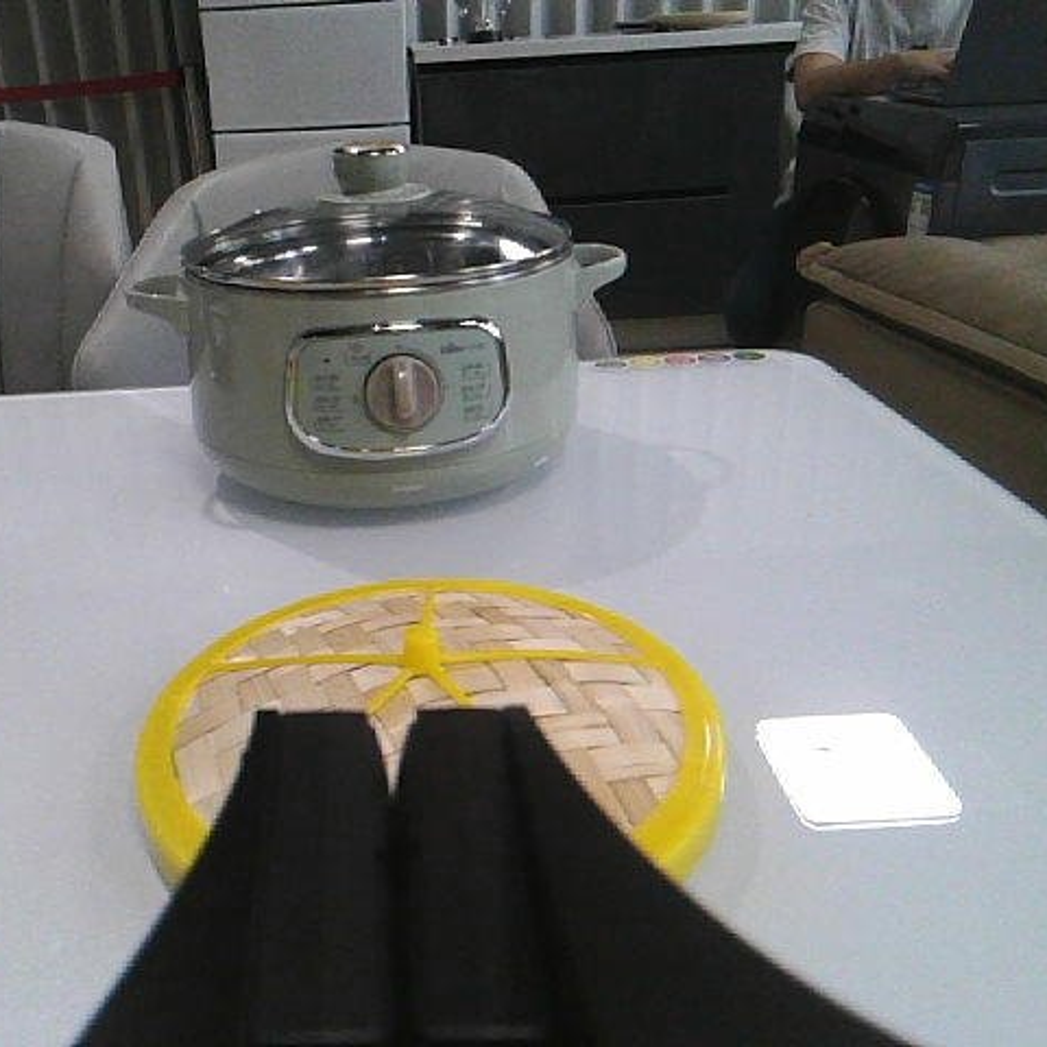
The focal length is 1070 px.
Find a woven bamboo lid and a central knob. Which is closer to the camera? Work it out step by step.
Woven bamboo lid: at (395, 648), depth ≈ 42.7 cm
Central knob: at (400, 387), depth ≈ 56.3 cm
Depths: 42.7 < 56.3
Closer to the camera: woven bamboo lid
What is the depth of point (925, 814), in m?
0.38
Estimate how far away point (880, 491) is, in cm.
63.1
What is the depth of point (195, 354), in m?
0.63
